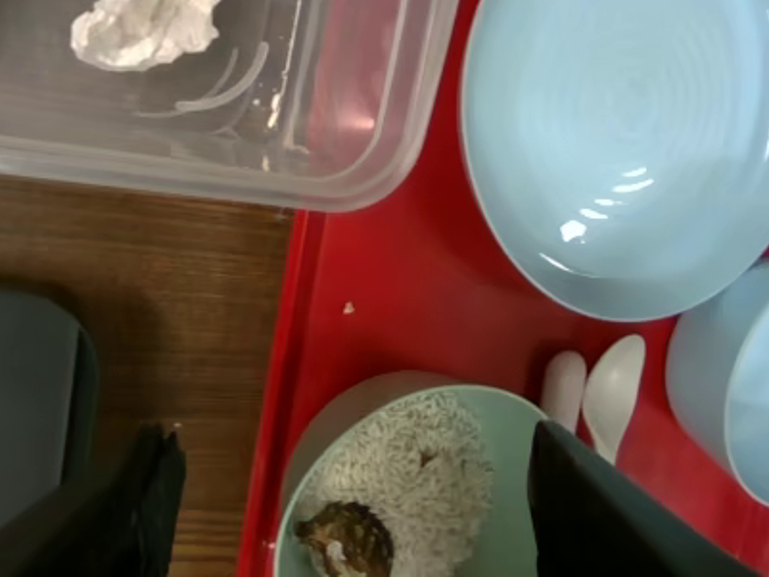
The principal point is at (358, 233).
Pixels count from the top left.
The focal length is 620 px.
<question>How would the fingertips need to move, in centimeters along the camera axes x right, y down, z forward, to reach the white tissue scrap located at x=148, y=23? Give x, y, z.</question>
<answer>[-6.1, -9.7, 9.1]</answer>
